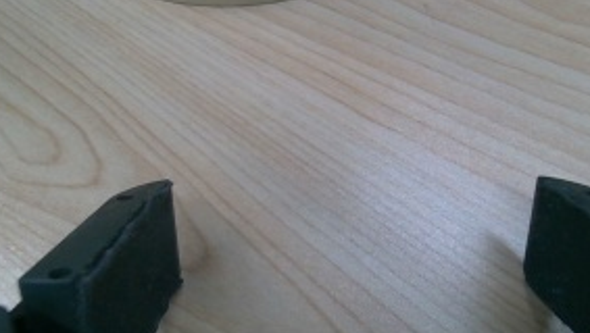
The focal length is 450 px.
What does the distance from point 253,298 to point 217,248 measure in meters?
0.015

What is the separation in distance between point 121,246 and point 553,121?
0.113 meters

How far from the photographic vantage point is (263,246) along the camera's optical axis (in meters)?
0.106

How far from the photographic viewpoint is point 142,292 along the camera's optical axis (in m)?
0.072

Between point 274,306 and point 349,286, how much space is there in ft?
0.057

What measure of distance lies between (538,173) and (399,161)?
0.118 ft

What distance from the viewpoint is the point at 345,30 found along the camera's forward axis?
0.141m

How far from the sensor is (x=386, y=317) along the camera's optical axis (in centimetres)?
9.7

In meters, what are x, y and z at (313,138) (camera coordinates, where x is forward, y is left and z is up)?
(0.121, -0.005, 0.007)

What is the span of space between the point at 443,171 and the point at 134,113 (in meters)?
0.084

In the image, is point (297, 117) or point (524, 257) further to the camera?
point (297, 117)

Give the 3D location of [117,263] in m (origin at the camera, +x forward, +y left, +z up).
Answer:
(0.064, 0.025, -0.014)

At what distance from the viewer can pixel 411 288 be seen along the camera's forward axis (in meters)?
0.100

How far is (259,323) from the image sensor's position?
0.098m

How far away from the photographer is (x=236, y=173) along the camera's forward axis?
0.382ft

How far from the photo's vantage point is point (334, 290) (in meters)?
0.101

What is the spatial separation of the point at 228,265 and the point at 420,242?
0.148 feet

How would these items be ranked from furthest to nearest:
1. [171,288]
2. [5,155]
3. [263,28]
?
[263,28] → [5,155] → [171,288]

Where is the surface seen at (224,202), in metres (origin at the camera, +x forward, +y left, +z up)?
(0.112, 0.017, -0.009)

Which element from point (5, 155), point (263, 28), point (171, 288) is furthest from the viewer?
point (263, 28)

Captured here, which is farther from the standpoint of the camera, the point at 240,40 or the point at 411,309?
the point at 240,40

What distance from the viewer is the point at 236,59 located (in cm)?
13.6

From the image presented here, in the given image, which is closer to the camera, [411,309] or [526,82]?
[411,309]
